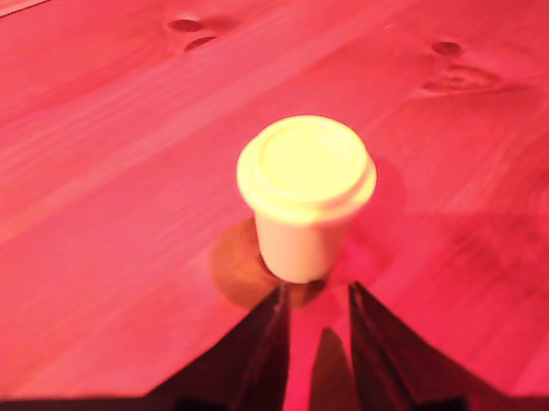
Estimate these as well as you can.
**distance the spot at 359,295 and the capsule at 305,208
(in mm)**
24

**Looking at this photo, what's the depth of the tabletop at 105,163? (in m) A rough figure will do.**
0.18

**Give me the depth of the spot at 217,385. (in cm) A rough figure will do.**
8

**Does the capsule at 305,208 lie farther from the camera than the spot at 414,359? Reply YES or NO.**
YES

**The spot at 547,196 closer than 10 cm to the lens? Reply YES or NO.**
NO

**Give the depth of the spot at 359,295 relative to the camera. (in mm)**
118

